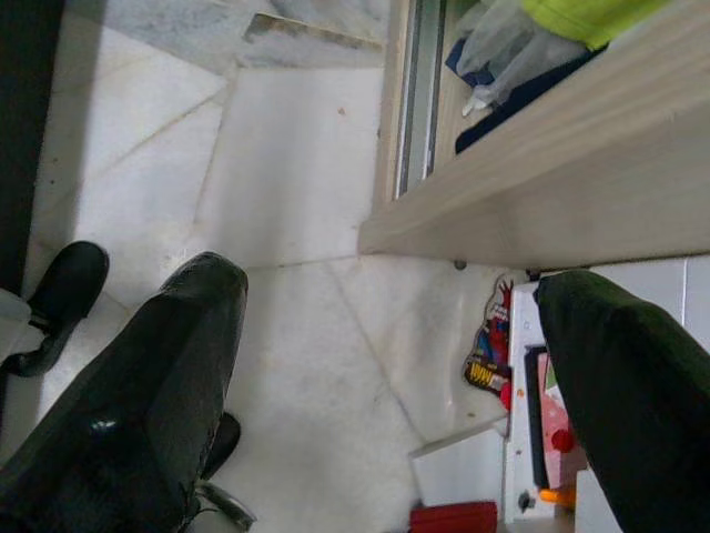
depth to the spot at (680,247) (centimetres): 39
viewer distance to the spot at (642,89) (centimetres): 17
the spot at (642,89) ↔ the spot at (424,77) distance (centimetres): 55
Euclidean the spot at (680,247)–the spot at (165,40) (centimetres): 70
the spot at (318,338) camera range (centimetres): 68
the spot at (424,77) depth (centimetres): 67
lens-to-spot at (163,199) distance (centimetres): 64
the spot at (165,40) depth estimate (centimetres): 66
